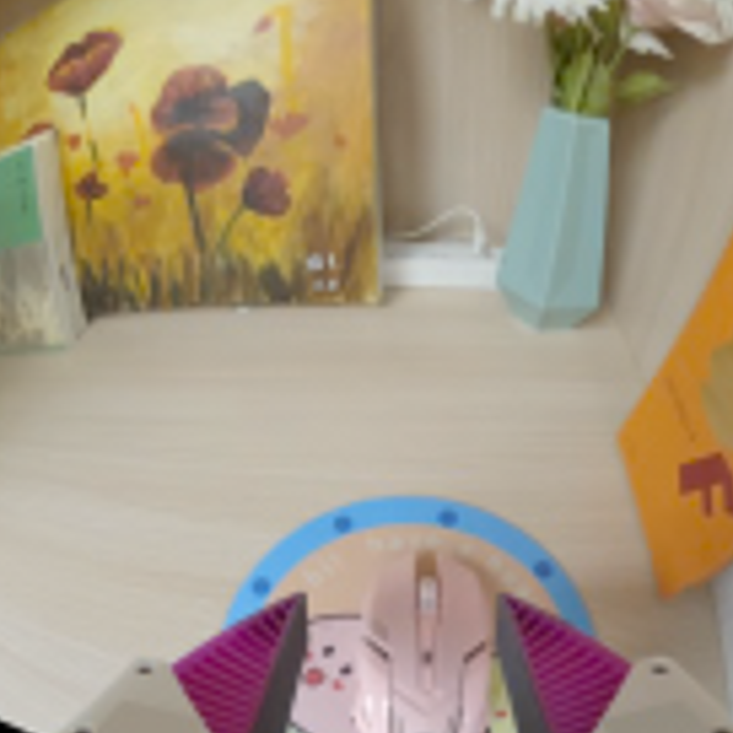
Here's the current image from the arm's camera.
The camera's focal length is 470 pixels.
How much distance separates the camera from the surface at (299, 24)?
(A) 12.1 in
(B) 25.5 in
A

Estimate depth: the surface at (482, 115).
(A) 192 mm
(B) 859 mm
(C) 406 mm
C

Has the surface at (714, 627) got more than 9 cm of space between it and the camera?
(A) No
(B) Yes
B

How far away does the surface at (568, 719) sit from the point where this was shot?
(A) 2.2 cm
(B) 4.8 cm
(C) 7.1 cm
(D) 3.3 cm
C

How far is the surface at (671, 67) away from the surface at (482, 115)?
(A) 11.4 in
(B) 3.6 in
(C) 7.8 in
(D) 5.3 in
C

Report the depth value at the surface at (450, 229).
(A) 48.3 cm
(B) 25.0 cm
A

